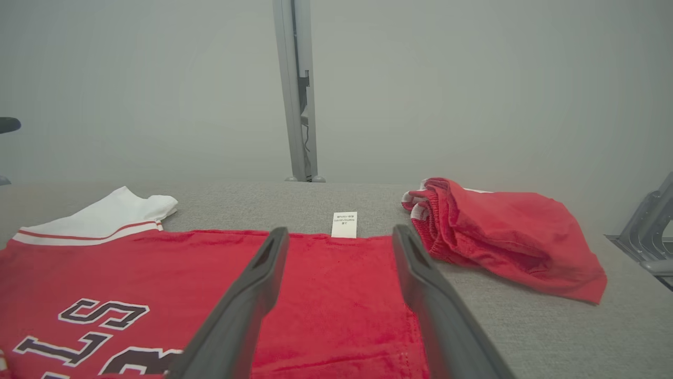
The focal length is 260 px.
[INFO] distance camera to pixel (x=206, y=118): 63.7 cm
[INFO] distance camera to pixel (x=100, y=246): 26.7 cm
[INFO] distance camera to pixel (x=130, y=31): 54.5 cm
